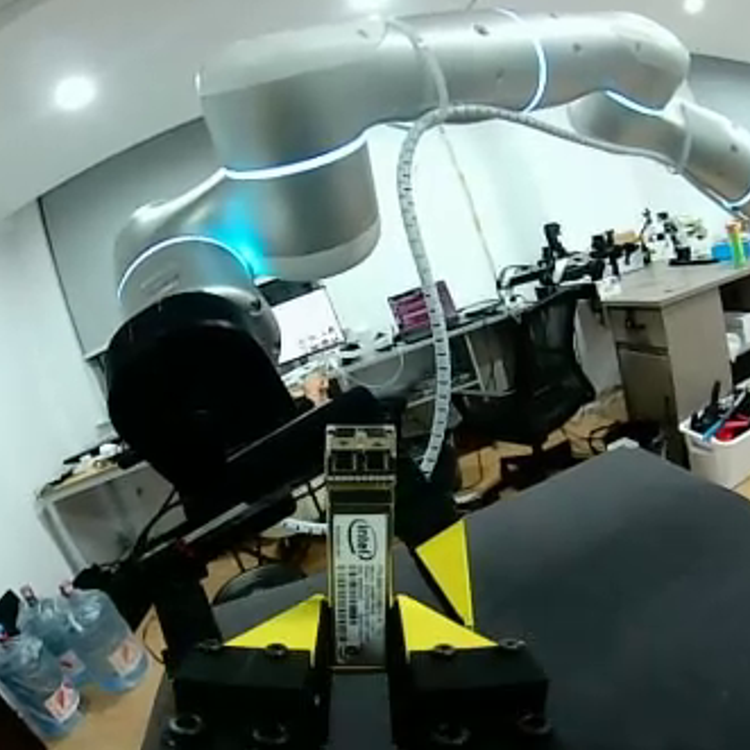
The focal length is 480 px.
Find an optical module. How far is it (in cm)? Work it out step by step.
Pixel: (359, 513)
Edges: (331, 548), (390, 548)
Apparent size = 390 - 331 = 59 px
Real size ~ 1.4 cm
Depth = focal length * real size / apparent size = 480 * 1.4 / 59 = 11.4 cm
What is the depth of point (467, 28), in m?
0.24
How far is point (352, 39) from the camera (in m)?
0.22
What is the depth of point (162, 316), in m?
0.17
